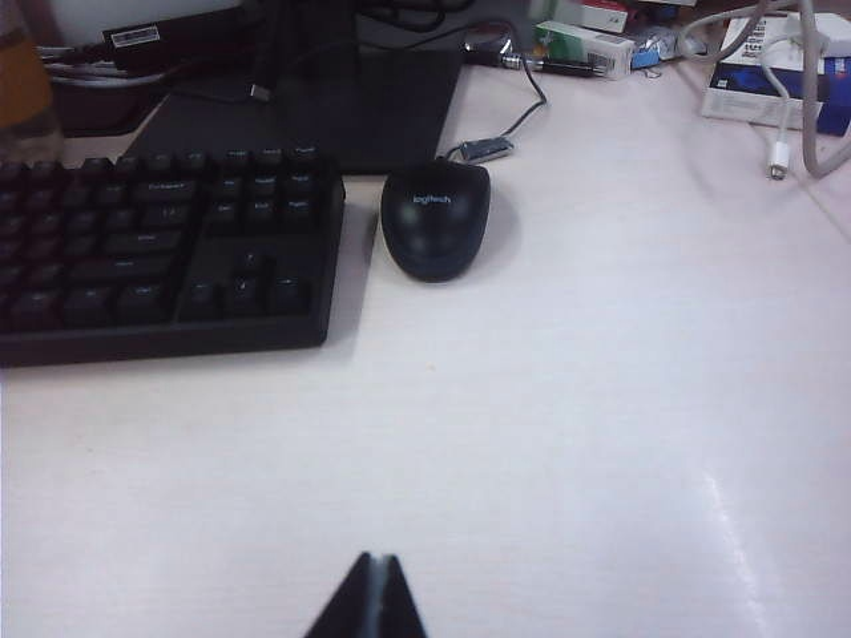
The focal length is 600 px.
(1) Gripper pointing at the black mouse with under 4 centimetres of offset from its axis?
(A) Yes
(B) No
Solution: A
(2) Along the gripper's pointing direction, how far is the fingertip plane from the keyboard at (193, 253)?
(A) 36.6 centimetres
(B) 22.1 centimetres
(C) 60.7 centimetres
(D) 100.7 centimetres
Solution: B
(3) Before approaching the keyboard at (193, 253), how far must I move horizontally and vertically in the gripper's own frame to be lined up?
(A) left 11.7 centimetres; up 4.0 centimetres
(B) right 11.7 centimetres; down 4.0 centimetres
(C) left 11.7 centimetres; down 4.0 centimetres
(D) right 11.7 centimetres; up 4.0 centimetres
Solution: C
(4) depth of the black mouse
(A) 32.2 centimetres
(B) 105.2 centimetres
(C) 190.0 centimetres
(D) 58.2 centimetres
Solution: A
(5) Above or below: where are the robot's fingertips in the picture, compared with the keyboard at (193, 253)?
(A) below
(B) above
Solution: A
